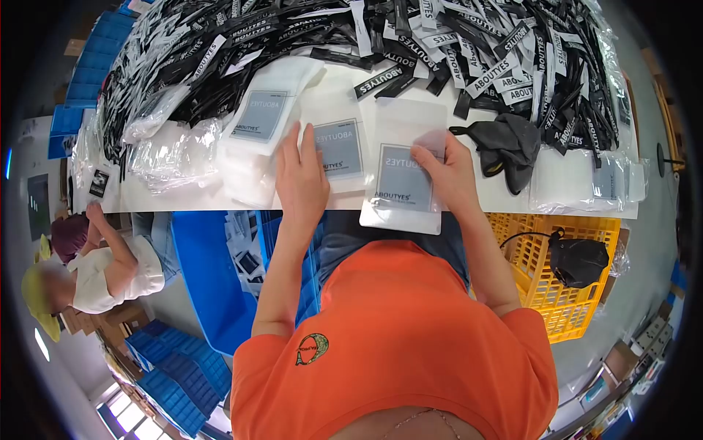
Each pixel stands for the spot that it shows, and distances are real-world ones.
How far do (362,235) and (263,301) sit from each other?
0.883 feet

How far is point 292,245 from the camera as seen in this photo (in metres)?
0.342

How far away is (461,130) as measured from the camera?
33.3 centimetres

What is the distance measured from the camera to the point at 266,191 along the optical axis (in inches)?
15.79

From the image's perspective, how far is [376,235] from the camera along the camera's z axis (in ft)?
1.708

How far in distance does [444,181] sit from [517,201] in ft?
0.625

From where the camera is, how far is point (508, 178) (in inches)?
12.73

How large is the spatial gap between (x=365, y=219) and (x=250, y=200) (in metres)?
0.243

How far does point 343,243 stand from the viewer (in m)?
0.539

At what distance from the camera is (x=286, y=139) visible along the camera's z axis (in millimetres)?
320

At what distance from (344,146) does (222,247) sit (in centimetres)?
81.0

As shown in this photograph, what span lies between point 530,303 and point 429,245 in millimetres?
366

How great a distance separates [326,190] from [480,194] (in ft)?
0.876

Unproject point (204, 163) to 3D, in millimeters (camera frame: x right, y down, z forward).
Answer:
(-305, -119, 384)

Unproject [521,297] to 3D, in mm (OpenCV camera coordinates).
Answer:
(486, 220, 477)

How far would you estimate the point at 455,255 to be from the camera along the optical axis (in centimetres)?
45.3

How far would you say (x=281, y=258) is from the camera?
348mm

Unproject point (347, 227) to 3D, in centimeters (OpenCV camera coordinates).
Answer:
(-0.8, 1.8, 53.7)
